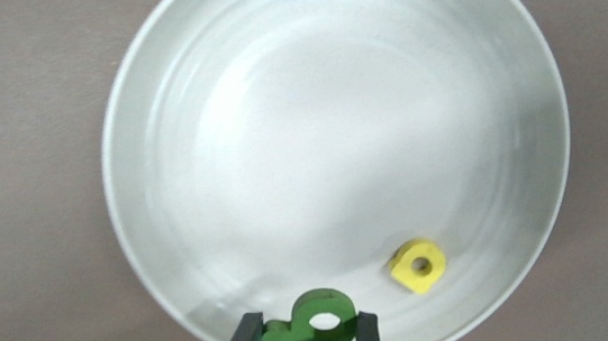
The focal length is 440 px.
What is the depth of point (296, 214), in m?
0.21
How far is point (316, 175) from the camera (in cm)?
20.4
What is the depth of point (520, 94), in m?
0.19
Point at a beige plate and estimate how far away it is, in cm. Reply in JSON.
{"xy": [315, 80], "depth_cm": 19.2}
